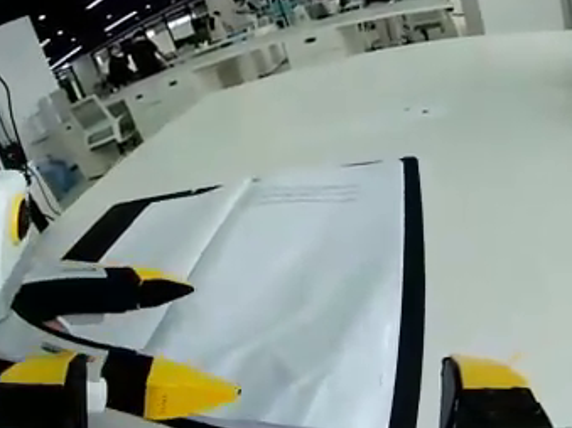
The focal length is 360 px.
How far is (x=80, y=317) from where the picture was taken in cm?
19.6

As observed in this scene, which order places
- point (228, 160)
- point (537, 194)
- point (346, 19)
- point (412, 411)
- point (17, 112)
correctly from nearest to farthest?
1. point (412, 411)
2. point (537, 194)
3. point (228, 160)
4. point (346, 19)
5. point (17, 112)

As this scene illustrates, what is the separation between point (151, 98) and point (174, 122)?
6.239 ft

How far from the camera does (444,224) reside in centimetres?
27.9

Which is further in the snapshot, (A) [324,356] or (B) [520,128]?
(B) [520,128]

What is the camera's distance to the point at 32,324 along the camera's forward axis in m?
0.147

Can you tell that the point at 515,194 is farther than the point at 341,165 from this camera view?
No

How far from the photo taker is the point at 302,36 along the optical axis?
87.00 inches

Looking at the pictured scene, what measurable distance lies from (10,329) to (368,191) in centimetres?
31.5

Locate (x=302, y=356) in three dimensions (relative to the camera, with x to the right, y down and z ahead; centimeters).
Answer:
(1.1, 8.5, 20.1)

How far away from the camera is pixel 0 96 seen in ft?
9.884

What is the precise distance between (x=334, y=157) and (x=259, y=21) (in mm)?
5699

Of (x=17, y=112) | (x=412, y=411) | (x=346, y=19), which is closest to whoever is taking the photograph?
(x=412, y=411)

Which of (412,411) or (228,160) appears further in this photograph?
(228,160)

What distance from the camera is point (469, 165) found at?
33.6 centimetres

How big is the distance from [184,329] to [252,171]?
11.15 inches

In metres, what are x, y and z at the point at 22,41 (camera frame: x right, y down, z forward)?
(-3.386, -2.278, 3.289)

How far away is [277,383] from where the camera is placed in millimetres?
190

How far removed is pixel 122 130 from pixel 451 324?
3.389 m

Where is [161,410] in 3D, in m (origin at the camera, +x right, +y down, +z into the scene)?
(-0.053, 0.087, 0.132)

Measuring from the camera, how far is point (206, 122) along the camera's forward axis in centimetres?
84.1

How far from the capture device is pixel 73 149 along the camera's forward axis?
3.202 metres

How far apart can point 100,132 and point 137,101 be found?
648 mm
